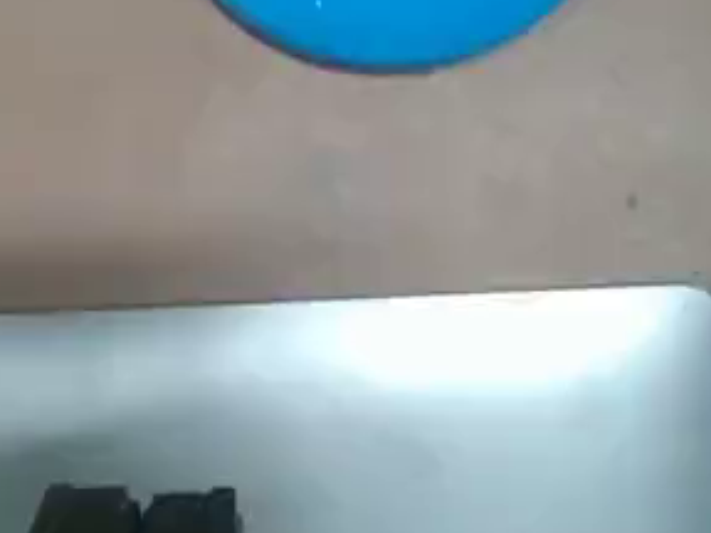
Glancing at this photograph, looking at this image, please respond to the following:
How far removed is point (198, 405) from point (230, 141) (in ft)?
0.26

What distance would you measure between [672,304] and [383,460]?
0.09 metres

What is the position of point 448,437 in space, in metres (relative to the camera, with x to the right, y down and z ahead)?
(0.026, 0.050, 0.286)

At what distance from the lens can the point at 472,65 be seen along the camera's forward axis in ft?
0.95

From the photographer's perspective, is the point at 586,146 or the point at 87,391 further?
the point at 586,146

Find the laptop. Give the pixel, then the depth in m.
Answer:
(465,457), 0.287 m

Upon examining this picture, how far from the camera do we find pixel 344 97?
0.28m

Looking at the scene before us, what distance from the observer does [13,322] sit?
0.876 feet

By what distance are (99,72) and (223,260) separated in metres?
0.07

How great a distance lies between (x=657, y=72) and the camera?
297 mm

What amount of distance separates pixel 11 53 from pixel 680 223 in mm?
205

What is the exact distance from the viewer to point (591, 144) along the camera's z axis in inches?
11.63

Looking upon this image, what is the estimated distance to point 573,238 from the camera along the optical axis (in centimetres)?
29.6

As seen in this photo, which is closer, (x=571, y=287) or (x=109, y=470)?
(x=109, y=470)

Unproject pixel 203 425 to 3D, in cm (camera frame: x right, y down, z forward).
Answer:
(-4.4, 4.6, 27.6)

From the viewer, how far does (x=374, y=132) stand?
286 millimetres

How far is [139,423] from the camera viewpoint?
27.3cm
